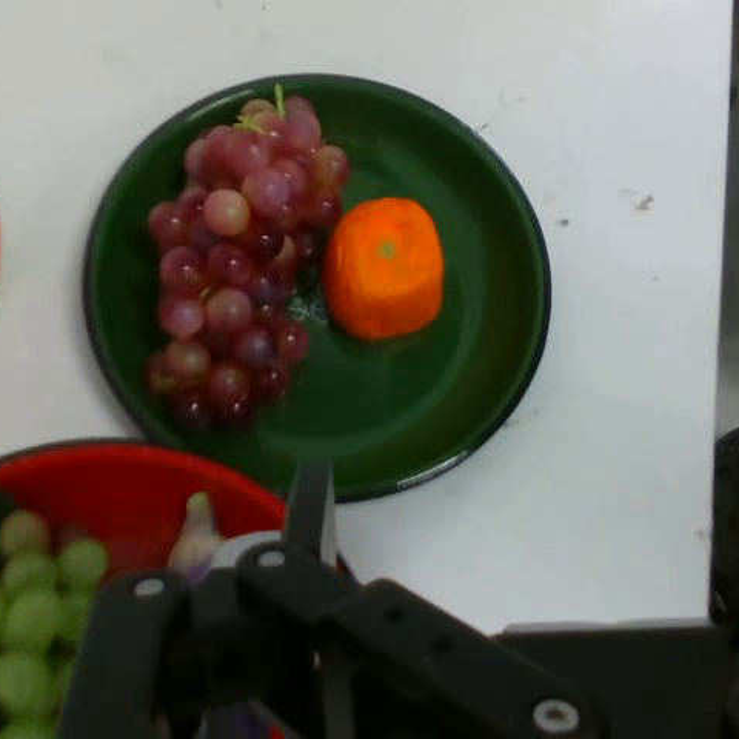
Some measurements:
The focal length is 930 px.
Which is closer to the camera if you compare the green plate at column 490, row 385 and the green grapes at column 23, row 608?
The green grapes.
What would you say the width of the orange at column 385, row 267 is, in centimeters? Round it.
Roughly 6 cm.
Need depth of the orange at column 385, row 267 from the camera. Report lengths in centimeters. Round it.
Roughly 43 cm.
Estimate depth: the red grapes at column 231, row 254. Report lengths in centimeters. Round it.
Roughly 41 cm.
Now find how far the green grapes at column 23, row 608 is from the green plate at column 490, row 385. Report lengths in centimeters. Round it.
Roughly 22 cm.
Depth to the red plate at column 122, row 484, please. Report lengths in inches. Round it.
Roughly 16 in.
